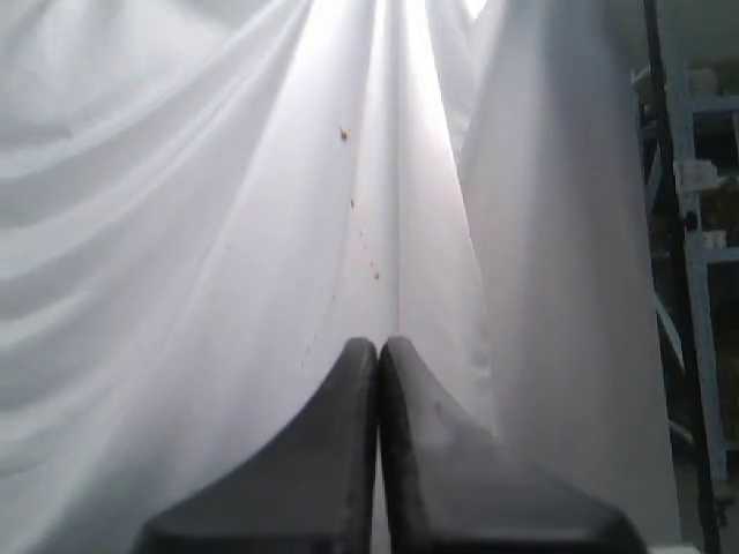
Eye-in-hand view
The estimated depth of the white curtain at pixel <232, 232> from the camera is 33.4 inches.
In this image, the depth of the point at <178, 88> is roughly 31.1 inches.
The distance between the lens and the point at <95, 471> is 34.4 inches.
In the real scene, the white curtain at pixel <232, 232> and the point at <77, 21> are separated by 13.9 inches, point to point.
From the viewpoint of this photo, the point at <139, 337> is 34.7 inches away.
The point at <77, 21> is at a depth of 31.0 inches.
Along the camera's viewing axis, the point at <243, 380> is 34.2 inches out.
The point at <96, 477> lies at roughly 34.5 inches from the camera.
